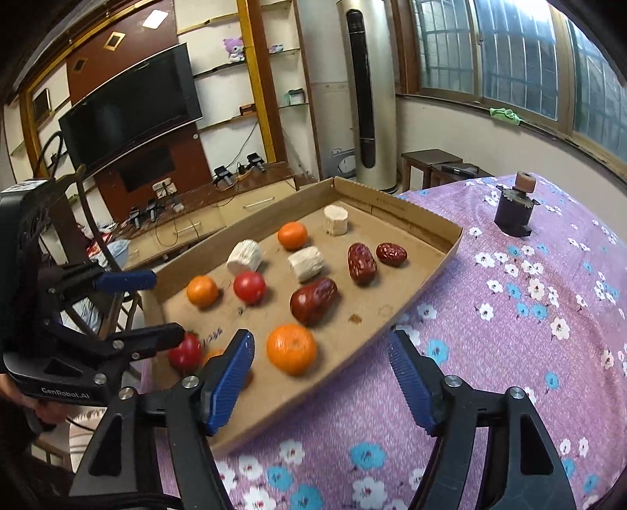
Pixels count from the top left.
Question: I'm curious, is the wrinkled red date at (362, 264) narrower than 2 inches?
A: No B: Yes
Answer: B

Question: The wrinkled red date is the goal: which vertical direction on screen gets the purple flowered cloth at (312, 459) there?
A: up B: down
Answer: A

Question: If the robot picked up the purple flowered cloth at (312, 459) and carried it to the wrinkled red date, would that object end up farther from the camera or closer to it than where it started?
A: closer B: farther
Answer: B

